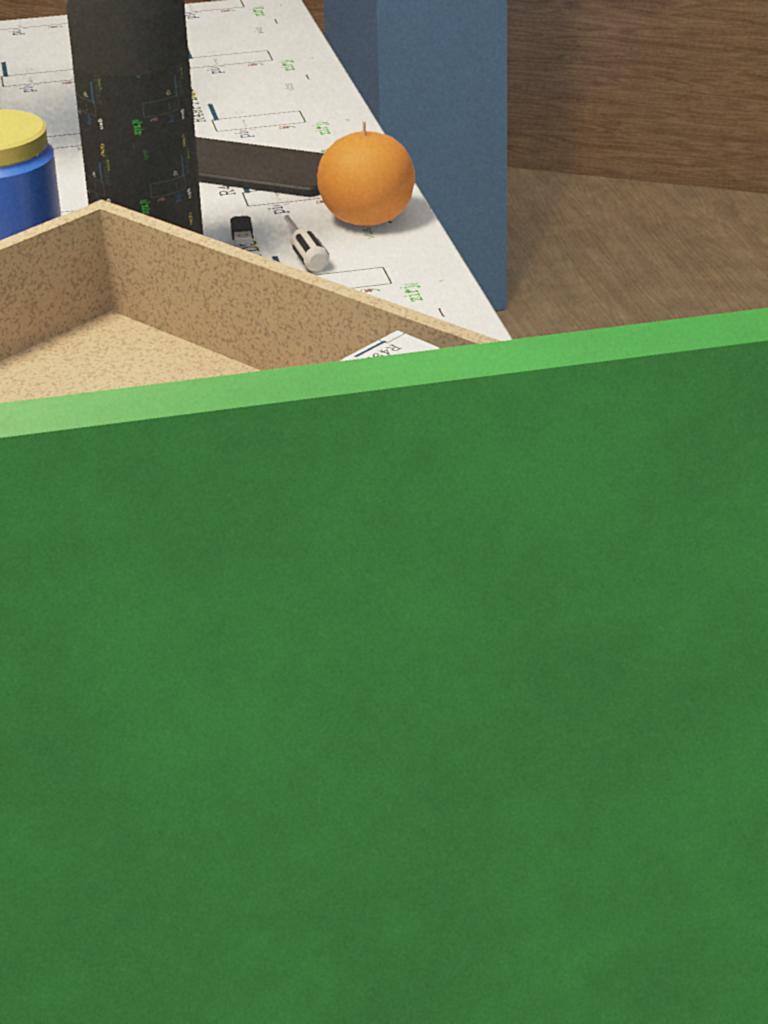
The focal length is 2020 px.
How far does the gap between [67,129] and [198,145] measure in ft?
0.428

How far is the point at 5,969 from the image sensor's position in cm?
62.9

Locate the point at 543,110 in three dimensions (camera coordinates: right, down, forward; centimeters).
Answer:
(30.6, -77.0, 387.7)

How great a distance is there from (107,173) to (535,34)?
2.616m

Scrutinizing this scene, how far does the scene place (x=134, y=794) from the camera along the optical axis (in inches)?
23.84

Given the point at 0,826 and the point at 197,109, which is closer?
the point at 0,826

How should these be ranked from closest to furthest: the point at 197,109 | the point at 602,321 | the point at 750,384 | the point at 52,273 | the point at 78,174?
the point at 750,384 < the point at 52,273 < the point at 78,174 < the point at 197,109 < the point at 602,321

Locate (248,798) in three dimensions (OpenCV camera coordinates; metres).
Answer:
(-0.041, 0.087, 0.615)

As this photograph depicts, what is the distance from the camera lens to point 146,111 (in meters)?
1.299

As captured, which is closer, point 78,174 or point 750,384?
point 750,384

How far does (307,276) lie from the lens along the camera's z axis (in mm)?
1195

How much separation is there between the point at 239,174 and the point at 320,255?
17.8 cm

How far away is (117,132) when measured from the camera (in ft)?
4.283

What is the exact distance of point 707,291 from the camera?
344.8 cm

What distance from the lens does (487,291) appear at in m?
3.377

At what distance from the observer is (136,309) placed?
131.1 centimetres

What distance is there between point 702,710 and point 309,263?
787 millimetres

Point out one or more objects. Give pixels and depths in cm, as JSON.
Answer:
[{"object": "screwdriver", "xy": [308, 247], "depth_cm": 137.4}]
